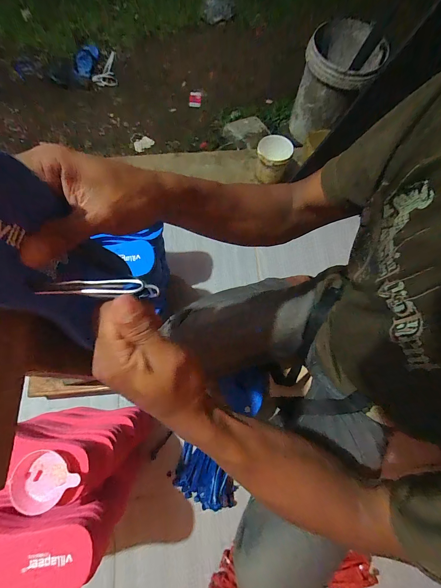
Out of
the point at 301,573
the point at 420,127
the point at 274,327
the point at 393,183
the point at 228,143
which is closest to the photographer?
the point at 420,127

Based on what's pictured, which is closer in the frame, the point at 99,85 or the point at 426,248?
the point at 426,248

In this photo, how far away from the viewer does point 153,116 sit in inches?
50.91

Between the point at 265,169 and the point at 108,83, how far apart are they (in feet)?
3.703

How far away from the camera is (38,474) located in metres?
0.365

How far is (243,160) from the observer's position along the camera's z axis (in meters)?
1.040

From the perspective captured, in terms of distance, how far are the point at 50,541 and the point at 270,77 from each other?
1962mm

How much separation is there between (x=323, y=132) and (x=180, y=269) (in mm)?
719

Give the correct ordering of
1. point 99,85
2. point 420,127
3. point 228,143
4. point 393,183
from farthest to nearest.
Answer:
point 99,85 → point 228,143 → point 393,183 → point 420,127

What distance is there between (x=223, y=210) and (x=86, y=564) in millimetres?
472

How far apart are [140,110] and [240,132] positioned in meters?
0.517

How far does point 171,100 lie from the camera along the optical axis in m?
1.313

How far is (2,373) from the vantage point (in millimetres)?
170

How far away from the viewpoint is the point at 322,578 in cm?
30.4

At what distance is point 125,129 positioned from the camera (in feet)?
4.429

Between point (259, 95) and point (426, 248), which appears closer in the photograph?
point (426, 248)

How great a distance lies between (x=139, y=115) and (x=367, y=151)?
1.368 m

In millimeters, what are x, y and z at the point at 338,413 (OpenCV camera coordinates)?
(196, 198, 438)

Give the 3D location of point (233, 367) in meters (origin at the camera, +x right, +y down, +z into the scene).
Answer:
(0.023, 0.131, 0.470)

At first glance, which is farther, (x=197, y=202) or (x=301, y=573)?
(x=301, y=573)

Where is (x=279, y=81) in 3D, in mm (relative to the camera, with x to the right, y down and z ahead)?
(331, -1201, 1496)

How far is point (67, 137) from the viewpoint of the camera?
4.114 ft

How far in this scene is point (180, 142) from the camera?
1.344 meters
